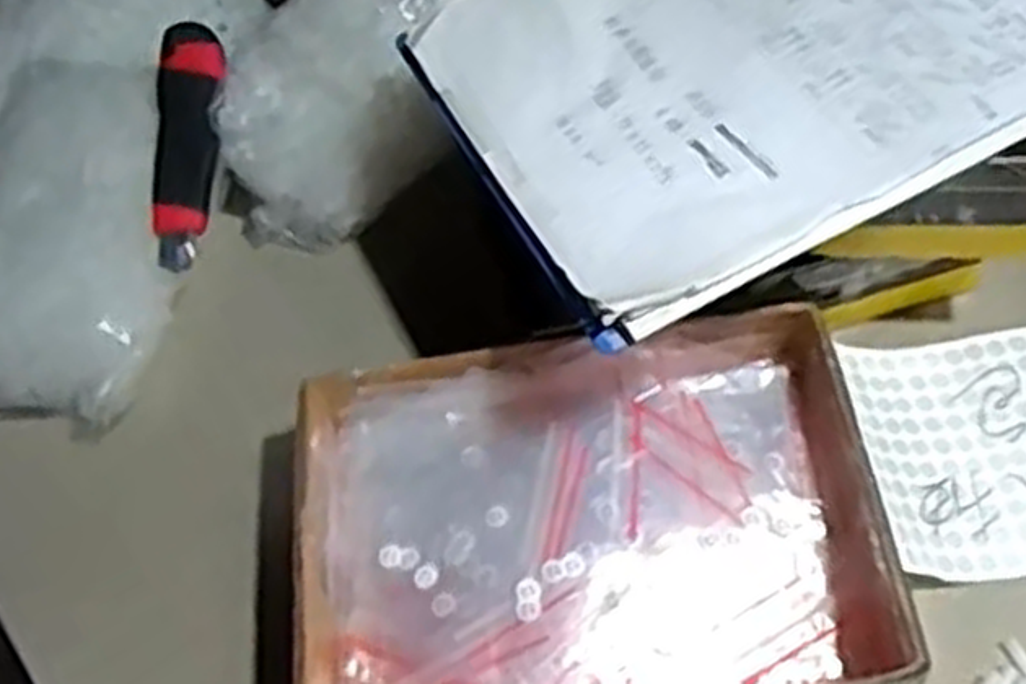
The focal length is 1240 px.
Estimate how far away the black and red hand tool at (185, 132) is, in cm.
70.1
